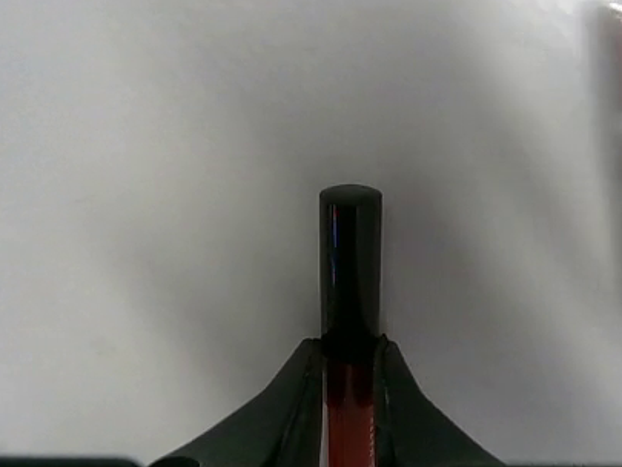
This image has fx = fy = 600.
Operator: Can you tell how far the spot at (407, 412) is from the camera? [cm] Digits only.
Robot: 9.4
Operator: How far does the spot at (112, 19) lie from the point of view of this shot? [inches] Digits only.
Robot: 5.3
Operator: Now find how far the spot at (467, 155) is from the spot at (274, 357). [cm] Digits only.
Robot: 7.0
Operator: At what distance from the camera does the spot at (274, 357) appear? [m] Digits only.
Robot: 0.155
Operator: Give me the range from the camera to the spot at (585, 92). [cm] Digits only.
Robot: 11.9
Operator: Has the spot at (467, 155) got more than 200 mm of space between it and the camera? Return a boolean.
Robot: False
